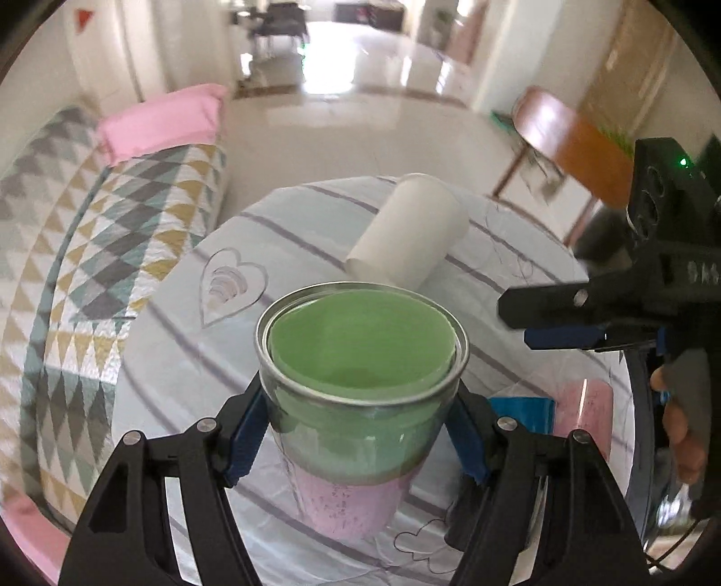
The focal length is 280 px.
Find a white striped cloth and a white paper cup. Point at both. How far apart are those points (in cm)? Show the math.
White striped cloth: pixel (181, 369), depth ≈ 17.7 cm
White paper cup: pixel (422, 220), depth ≈ 18.3 cm
Gap across the image ≈ 20.8 cm
Depth gap = 18.3 − 17.7 = 0.6 cm
Total distance = √(gap across the image² + depth gap²) = √(20.8² + 0.6²) = 20.8 cm
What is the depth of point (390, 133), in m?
1.586
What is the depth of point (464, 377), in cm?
19.7
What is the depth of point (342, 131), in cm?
153.9
